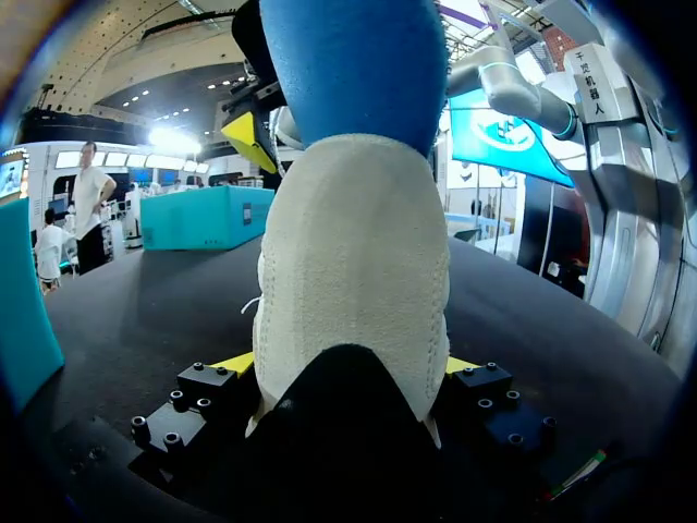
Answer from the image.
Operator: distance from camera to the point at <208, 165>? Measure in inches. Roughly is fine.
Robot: 200 in
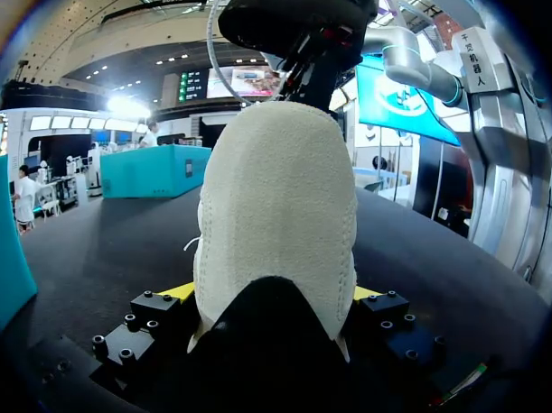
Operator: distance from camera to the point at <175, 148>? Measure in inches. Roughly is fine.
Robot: 17 in
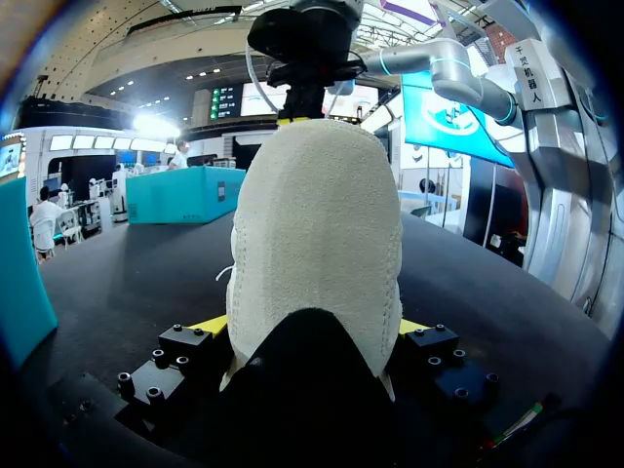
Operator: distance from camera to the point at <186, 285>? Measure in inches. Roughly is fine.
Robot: 7 in
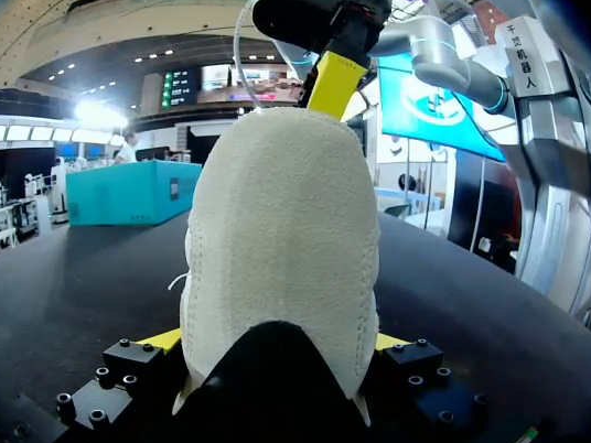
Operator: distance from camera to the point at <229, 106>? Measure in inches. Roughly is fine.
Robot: 195 in
